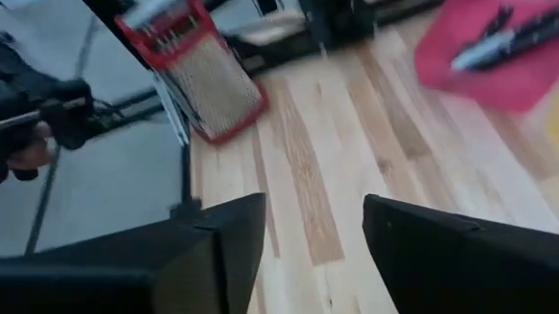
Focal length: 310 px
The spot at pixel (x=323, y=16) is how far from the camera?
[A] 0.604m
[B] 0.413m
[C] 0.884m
A
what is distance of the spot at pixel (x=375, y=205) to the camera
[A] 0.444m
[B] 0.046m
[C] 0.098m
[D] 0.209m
C
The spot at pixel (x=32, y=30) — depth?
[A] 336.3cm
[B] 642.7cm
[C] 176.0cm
A
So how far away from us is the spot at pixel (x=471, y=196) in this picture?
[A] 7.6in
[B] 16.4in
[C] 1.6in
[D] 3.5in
B
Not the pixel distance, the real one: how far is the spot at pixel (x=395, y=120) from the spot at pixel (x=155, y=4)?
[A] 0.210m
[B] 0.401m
B
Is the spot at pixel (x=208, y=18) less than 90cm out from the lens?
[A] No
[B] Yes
B
